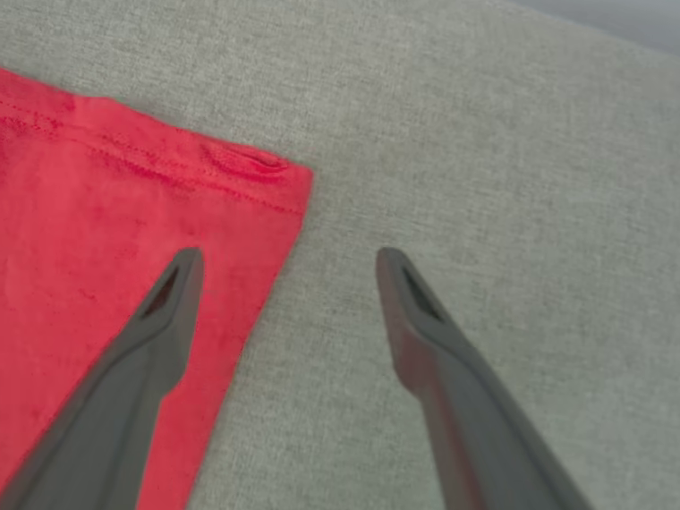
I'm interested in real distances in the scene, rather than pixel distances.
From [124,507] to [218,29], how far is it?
0.540 ft

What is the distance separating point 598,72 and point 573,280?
9.4cm

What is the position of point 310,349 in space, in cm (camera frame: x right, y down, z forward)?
(-1.2, 3.5, 16.4)

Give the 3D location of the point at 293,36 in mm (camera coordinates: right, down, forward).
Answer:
(-19, -89, 171)

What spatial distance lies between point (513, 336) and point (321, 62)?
0.133 metres

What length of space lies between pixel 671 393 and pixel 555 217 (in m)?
0.090

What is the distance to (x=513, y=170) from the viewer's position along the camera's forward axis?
0.186 meters

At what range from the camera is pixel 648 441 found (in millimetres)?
195

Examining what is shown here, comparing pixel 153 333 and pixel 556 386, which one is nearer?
pixel 153 333

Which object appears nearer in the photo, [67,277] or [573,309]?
[67,277]

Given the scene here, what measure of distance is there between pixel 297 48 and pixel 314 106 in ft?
0.084

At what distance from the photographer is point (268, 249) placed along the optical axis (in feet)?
0.530

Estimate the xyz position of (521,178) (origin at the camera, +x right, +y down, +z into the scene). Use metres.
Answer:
(0.073, -0.032, 0.187)

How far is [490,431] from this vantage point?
69 mm

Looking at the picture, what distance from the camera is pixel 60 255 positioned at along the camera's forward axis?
14.5 centimetres

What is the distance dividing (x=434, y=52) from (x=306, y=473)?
17.5 cm

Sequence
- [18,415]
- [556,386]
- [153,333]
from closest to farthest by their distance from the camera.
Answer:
[153,333] < [18,415] < [556,386]

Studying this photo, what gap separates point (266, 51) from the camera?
0.168 meters

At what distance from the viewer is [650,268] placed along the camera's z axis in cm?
19.8

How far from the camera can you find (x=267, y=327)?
0.527 ft

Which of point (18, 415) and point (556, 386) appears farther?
point (556, 386)

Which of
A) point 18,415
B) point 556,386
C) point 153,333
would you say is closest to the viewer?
point 153,333

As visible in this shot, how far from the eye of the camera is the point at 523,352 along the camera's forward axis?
0.183 meters
